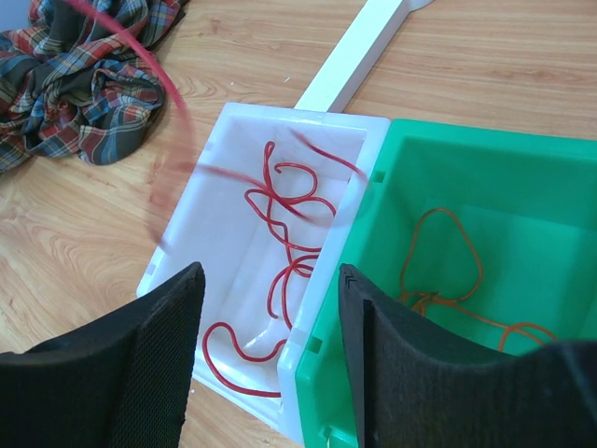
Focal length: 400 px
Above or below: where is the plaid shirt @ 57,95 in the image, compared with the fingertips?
above
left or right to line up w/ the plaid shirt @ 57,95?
left
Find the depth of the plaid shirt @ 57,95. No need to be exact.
0.43 metres
